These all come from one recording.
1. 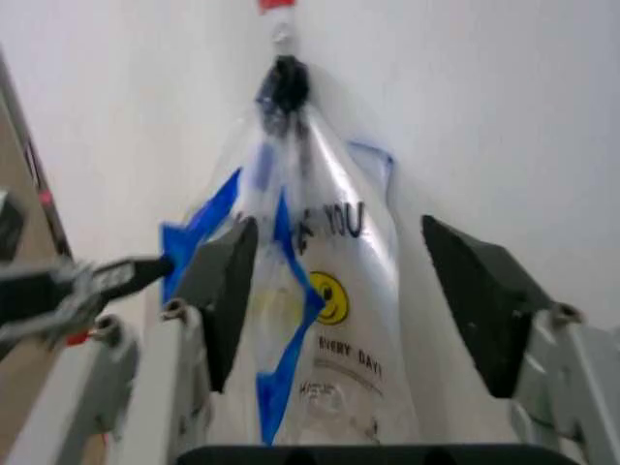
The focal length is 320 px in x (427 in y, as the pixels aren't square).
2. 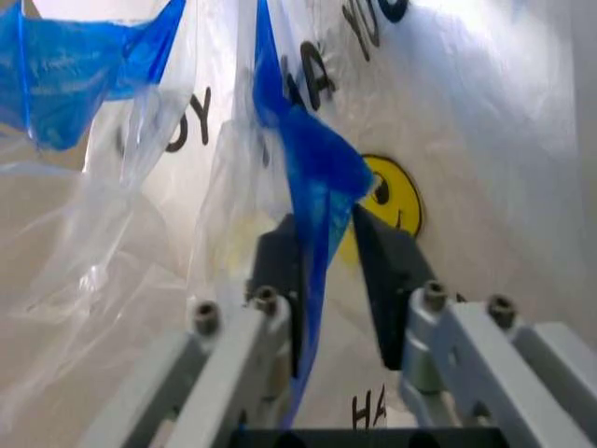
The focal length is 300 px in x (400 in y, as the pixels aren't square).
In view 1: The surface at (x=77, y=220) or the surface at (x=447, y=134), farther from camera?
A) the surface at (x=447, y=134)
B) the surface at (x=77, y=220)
B) the surface at (x=77, y=220)
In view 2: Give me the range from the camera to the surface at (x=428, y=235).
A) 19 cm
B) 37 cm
A) 19 cm
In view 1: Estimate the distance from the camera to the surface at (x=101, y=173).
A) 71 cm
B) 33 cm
A) 71 cm
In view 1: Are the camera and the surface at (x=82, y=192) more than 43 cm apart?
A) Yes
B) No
A) Yes
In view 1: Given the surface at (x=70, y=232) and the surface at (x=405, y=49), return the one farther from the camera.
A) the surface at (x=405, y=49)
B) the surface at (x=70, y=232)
B) the surface at (x=70, y=232)
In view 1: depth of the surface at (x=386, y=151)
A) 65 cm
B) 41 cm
B) 41 cm
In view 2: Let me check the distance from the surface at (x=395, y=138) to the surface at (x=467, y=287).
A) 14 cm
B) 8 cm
B) 8 cm
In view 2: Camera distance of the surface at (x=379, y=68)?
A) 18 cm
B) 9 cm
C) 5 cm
A) 18 cm
